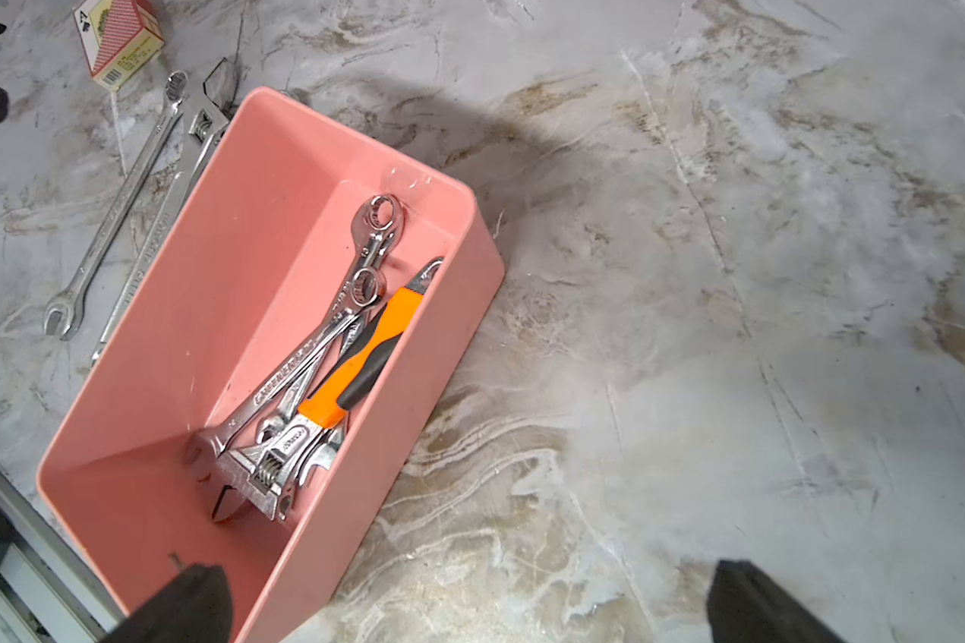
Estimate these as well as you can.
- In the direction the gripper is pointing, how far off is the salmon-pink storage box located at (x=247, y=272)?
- Approx. 8.9 in.
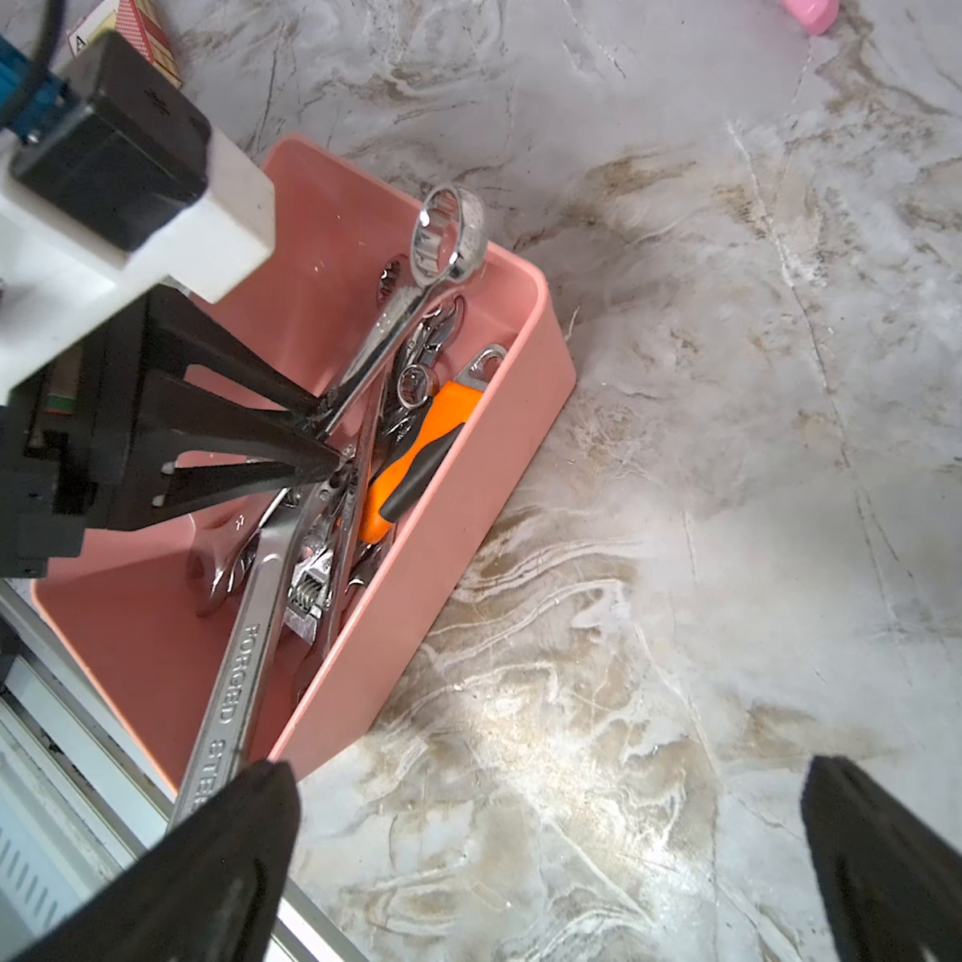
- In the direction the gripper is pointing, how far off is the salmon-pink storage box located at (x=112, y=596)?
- Approx. 5.9 in.
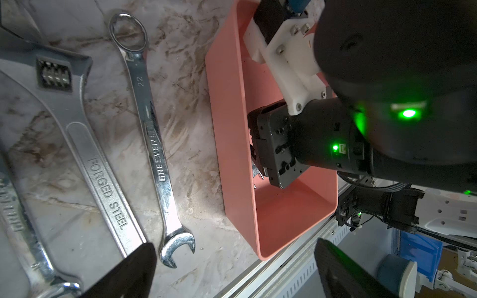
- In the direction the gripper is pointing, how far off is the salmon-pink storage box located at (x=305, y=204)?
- Approx. 5.4 in.
